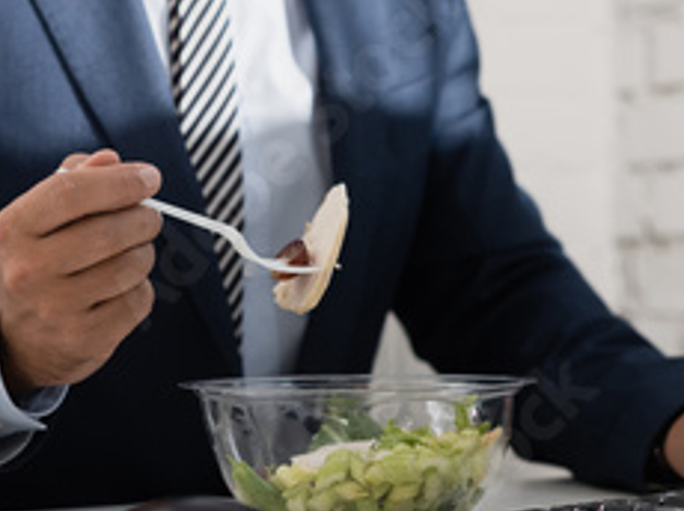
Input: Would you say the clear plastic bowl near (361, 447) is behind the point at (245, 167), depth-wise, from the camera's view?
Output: No
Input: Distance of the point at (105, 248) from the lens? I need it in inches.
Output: 54.3in
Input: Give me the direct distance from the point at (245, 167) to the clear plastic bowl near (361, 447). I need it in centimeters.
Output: 57.1cm
